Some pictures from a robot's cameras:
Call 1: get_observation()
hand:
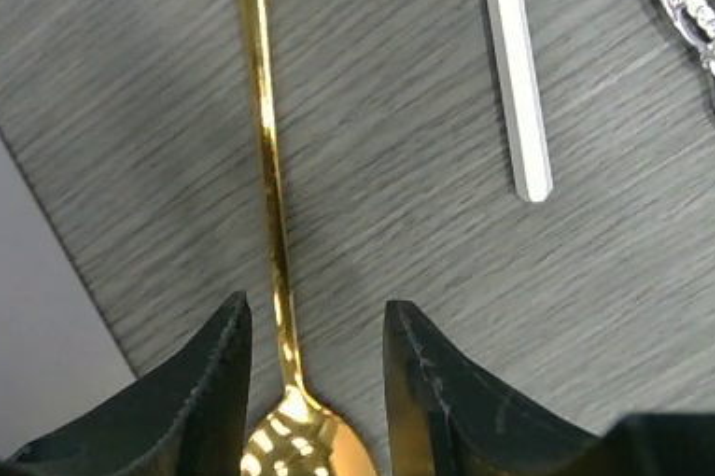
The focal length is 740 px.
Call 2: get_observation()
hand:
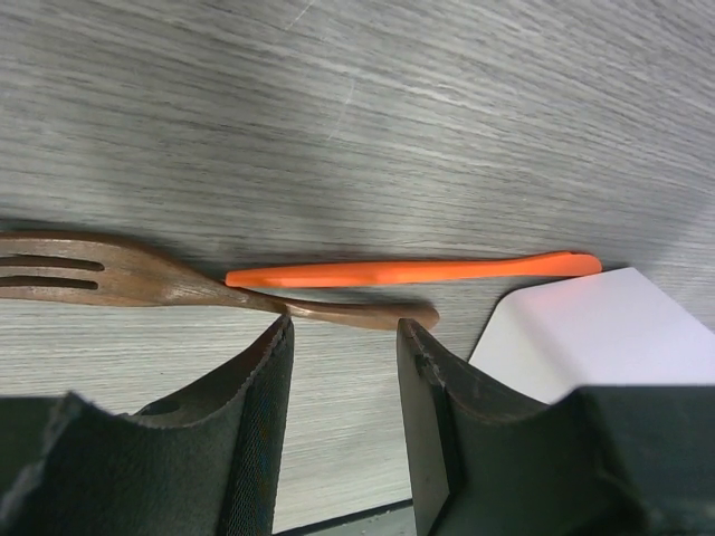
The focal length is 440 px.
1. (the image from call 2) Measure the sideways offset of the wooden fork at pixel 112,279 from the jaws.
Left: 2.6 inches
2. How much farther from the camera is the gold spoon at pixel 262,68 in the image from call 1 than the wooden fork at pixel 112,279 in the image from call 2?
1.6 inches
